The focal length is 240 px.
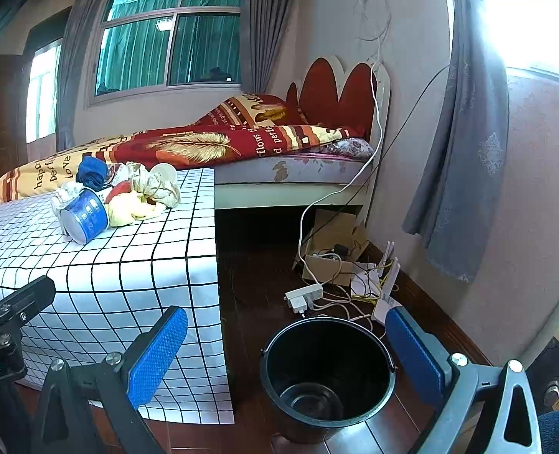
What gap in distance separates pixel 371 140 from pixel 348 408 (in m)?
1.02

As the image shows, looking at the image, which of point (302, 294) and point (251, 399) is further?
point (302, 294)

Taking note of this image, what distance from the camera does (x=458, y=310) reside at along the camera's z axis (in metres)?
0.61

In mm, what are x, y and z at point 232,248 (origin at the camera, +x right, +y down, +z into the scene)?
(-228, 103, 1122)

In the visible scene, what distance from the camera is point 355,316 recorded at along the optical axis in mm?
759

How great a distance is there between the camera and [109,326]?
25.9 cm

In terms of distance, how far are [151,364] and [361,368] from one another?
0.49 m

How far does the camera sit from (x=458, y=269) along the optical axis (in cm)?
46.7

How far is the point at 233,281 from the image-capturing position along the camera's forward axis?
903 mm

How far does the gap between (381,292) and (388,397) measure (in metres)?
0.57

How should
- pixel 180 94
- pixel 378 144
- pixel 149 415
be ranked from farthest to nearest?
pixel 180 94 > pixel 378 144 > pixel 149 415

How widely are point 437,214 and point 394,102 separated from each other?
593 millimetres

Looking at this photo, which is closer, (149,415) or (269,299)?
(149,415)

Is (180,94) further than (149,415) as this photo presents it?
Yes

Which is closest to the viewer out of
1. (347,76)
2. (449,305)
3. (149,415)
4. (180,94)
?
(149,415)

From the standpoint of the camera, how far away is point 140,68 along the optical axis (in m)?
1.61

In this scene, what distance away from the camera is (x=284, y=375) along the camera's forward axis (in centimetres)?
48.5

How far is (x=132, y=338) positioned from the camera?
285 millimetres

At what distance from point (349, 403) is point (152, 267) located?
0.53 meters

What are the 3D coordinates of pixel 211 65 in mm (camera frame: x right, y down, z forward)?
(-678, -1607, 1870)

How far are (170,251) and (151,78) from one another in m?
2.32

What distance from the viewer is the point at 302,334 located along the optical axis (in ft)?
1.47

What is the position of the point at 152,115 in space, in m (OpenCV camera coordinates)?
(-1.187, -1.057, 1.790)
